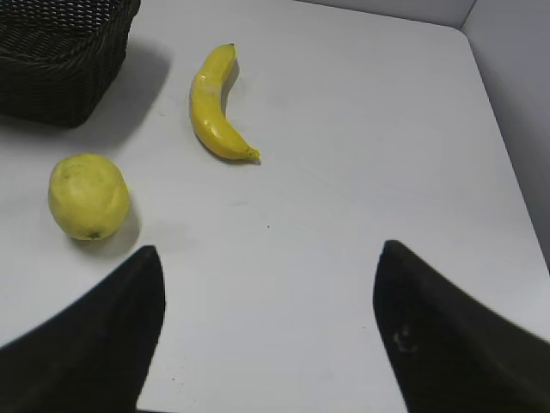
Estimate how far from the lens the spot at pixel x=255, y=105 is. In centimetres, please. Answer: Depth: 53.2 cm.
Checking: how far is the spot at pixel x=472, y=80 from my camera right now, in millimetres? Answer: Around 588 mm.
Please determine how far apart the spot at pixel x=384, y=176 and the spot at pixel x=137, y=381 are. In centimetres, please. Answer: Best guess: 40.0 cm.
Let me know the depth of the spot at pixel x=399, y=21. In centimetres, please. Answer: 68.0 cm.
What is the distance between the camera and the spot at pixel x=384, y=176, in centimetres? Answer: About 46.5 cm from the camera.
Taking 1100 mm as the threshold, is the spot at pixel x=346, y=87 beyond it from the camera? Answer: Nope
